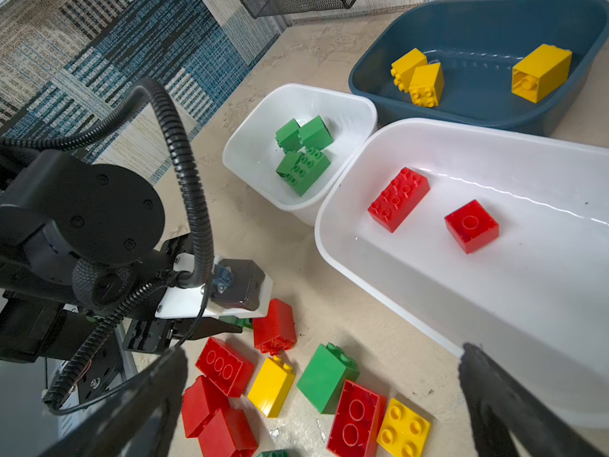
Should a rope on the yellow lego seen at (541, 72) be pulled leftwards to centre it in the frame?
yes
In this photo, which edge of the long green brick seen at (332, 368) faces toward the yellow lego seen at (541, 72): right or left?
right
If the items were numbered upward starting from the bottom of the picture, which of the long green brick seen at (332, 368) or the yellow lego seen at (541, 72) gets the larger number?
the yellow lego
